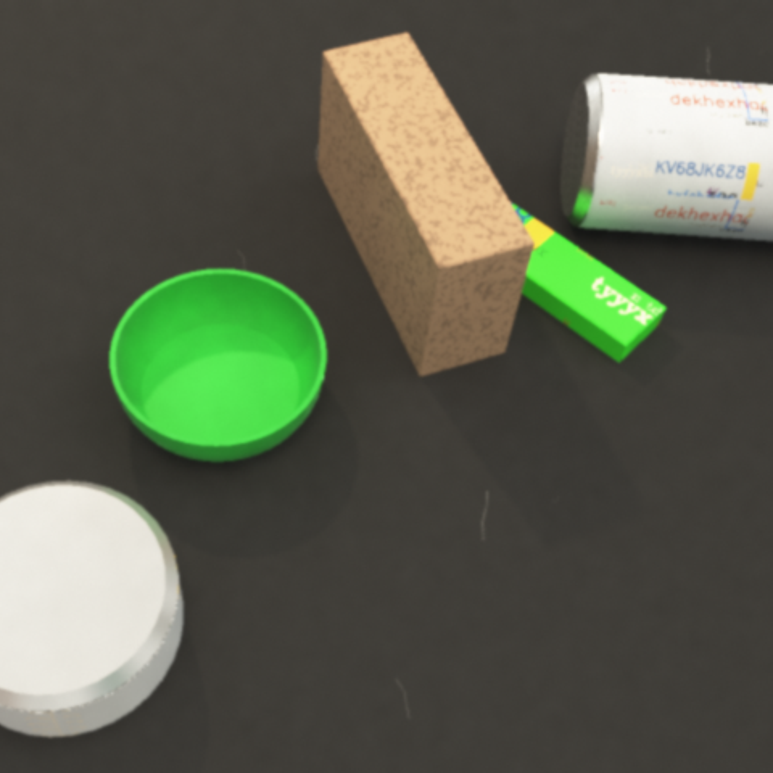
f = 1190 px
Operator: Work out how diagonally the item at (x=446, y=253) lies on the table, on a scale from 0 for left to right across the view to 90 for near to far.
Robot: 68 deg.
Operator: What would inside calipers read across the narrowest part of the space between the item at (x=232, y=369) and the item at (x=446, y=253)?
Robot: 0.039 m.
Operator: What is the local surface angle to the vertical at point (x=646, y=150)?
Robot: 48 deg.
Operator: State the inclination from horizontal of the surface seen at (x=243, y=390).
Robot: 0 deg.
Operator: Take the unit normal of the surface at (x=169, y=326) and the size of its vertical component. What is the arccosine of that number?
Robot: 57 deg.
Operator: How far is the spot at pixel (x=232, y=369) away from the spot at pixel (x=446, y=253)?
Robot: 0.105 m.
